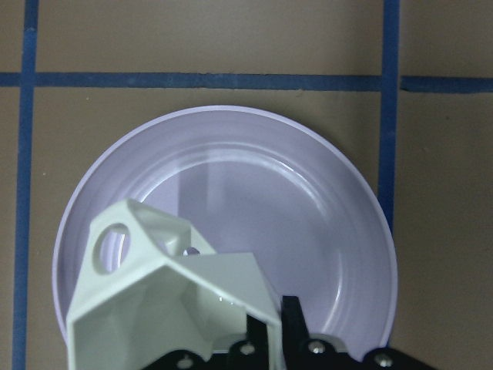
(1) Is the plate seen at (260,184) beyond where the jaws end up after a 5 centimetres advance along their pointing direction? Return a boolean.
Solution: true
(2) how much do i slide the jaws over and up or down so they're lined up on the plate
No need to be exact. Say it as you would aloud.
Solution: left: zero centimetres, then up: five centimetres
